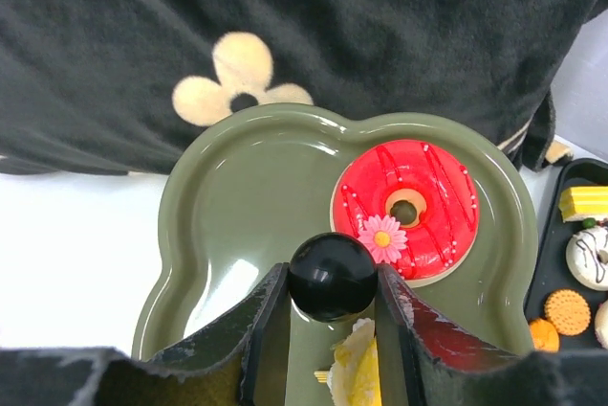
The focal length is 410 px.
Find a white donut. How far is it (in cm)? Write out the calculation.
Position in the image: (598, 249)
Edge pixels: (599, 226), (599, 289)
Span in the image = 289 - 226 = 63 px
Physical span ~ 6.9 cm
Depth = focal length * physical span / span in the image = 410 * 6.9 / 63 = 44.9 cm
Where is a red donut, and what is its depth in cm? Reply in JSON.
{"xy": [407, 182], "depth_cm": 19.4}
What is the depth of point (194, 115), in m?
0.316
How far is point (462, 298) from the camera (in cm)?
20.3
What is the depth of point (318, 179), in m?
0.223
